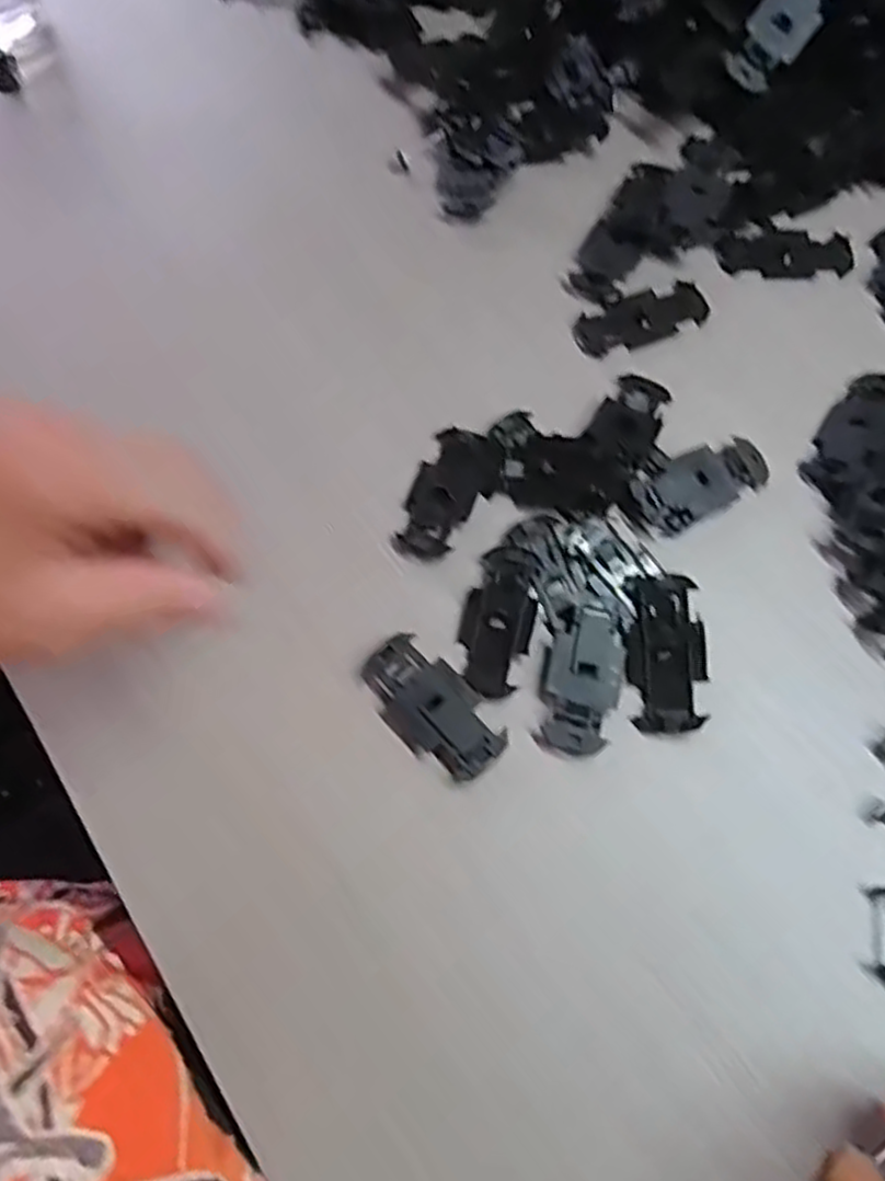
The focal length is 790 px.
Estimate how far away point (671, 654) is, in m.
0.320
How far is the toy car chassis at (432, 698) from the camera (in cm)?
31.7
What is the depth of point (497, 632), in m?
0.326
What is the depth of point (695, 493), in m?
0.347
